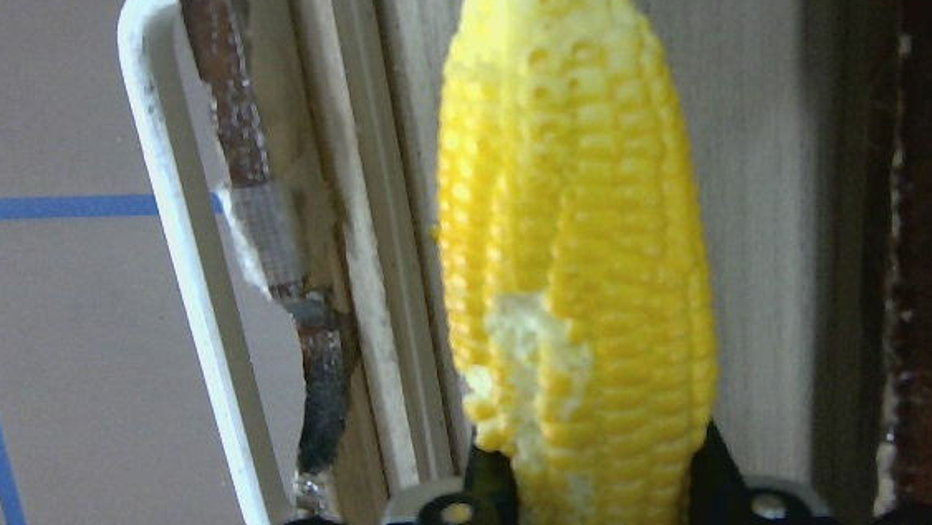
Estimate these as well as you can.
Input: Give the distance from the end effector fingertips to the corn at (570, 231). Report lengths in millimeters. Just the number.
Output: 65
